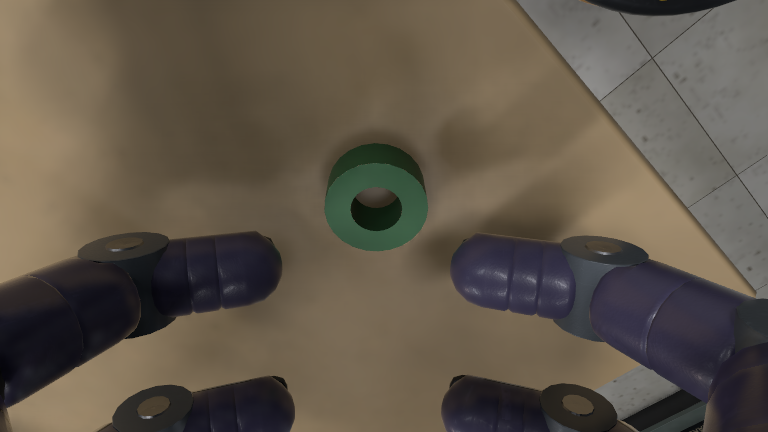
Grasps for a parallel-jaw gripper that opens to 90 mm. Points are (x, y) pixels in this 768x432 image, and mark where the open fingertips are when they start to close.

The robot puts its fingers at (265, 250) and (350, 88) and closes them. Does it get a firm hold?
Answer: No

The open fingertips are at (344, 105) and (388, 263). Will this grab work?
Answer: Yes

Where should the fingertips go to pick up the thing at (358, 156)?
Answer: [[292, 191], [460, 190]]

